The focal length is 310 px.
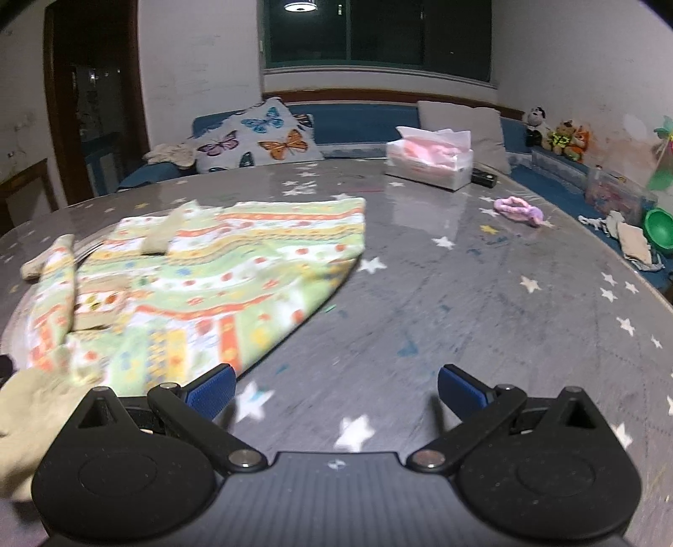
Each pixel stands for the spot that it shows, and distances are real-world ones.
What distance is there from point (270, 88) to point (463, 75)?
1.740 meters

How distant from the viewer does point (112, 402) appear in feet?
0.220

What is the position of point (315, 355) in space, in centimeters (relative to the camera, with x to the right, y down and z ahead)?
(-1.2, 3.6, 17.5)

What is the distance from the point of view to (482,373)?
160mm

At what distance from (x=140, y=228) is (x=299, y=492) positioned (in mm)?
382

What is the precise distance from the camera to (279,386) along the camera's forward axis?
15.7 cm

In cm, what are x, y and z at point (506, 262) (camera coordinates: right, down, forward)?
(15.8, -2.7, 26.0)

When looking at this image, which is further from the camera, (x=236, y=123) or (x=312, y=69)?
(x=312, y=69)

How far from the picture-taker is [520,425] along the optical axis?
7.7 cm

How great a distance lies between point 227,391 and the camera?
4.65 inches

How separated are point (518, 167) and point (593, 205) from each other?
74.1cm

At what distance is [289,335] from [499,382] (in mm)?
127

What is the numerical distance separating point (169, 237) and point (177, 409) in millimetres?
272

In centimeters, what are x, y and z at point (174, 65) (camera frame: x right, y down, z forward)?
(-98.0, -136.7, 133.3)

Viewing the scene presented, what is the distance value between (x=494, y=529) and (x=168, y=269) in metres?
0.267

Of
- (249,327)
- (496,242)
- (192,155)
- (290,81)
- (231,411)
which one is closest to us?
(231,411)

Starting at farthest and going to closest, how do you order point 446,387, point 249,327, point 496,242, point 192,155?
point 192,155, point 496,242, point 249,327, point 446,387

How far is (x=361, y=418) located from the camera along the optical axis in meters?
0.141

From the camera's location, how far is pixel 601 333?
179 mm

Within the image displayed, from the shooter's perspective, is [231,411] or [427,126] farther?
[427,126]

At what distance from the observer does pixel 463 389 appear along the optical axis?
0.105 meters

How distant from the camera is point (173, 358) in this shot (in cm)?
15.2
